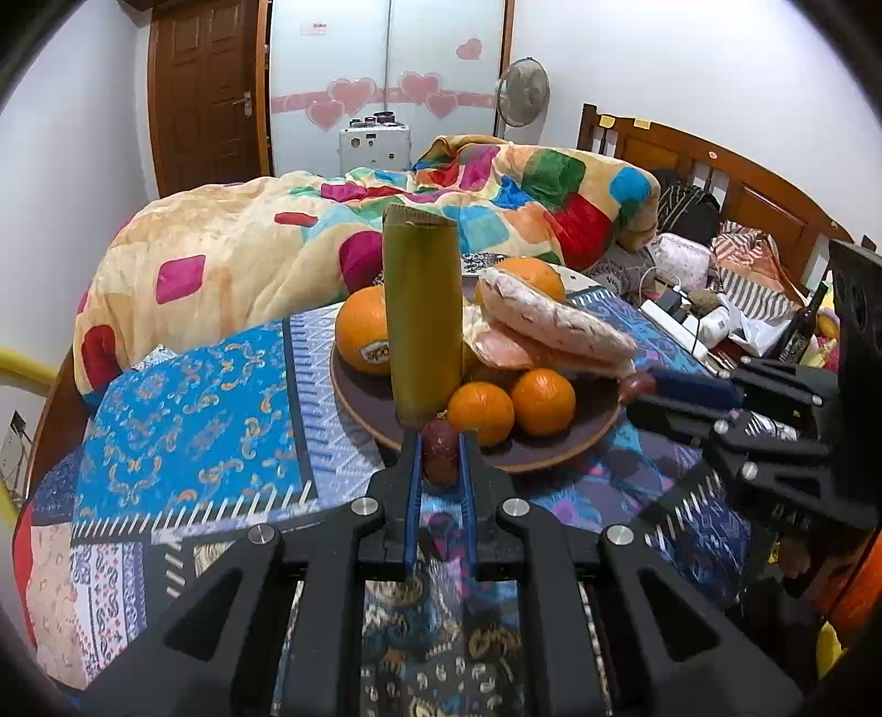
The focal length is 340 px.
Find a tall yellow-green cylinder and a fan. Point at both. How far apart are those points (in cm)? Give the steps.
Tall yellow-green cylinder: pixel (420, 242), depth ≈ 13.6 cm
Fan: pixel (522, 90), depth ≈ 133.0 cm
Offset across the image ≈ 139.7 cm
Depth offset = 133.0 − 13.6 = 119.4 cm
Distance = √(offset across the image² + depth offset²) = √(139.7² + 119.4²) = 183.8 cm
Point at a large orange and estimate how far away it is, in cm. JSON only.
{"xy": [359, 330], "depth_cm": 18.8}
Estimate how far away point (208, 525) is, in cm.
13.2
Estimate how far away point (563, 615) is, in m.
0.05
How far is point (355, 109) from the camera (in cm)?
153.8
